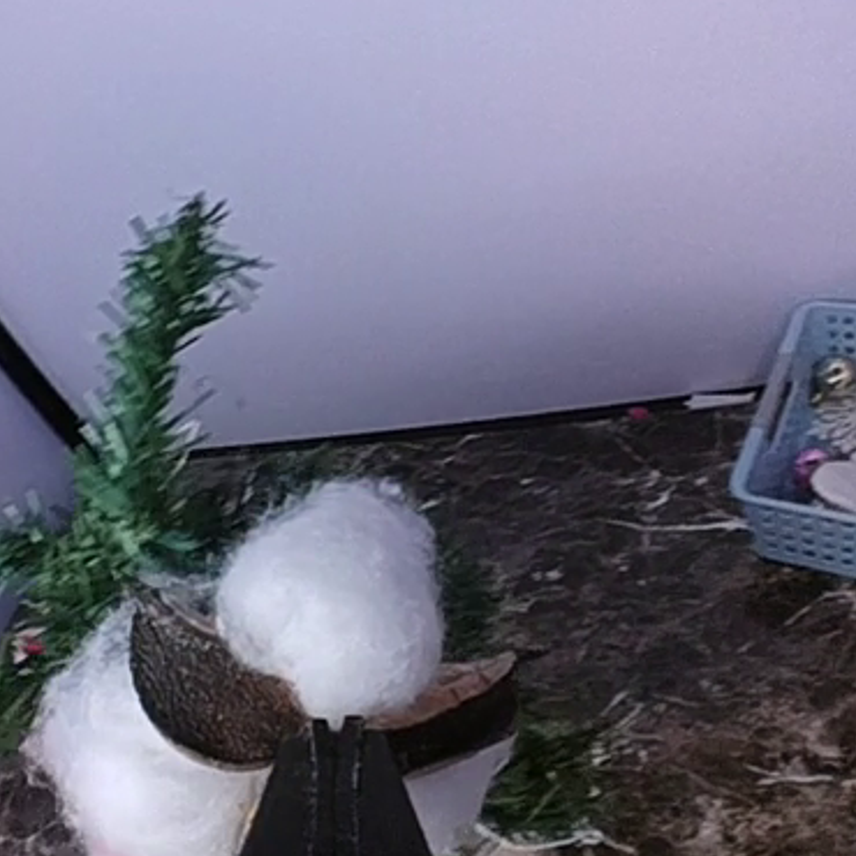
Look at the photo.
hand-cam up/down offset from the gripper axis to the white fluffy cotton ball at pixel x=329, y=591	up by 24 mm
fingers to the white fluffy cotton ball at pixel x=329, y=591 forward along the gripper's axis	8 mm
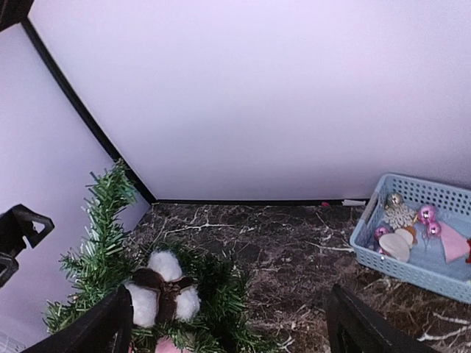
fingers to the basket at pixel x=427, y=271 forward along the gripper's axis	151 mm
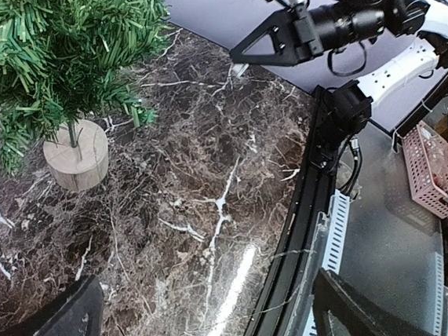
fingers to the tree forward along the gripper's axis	106 mm
